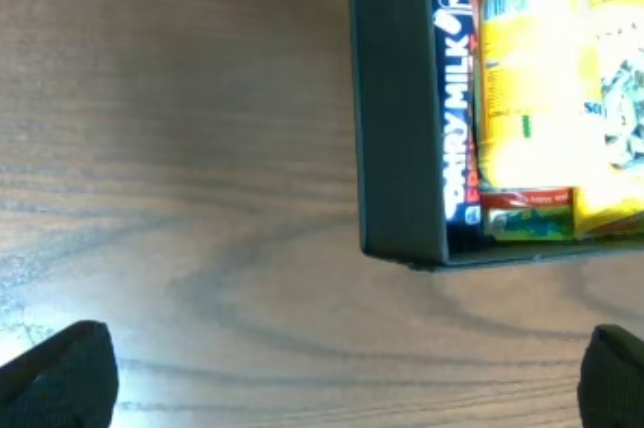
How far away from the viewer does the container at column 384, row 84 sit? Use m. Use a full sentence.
The camera's distance to the container at column 384, row 84 comes out to 0.28 m.

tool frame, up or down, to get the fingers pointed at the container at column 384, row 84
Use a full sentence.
To aim directly at the container at column 384, row 84, the end effector must shift, in its own frame, down.

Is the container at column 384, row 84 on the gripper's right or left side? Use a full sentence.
To reach the container at column 384, row 84, the hand has to go right.

